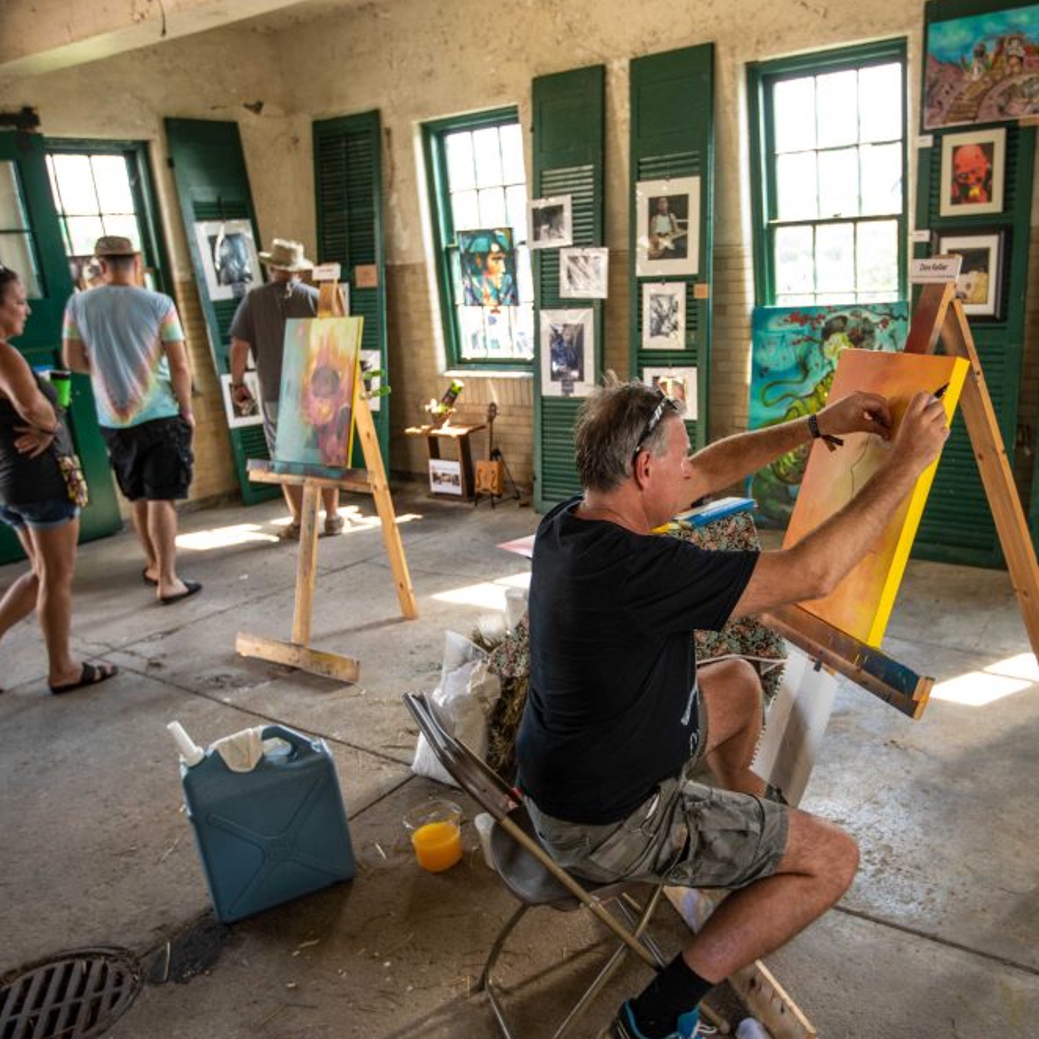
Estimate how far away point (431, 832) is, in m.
2.857
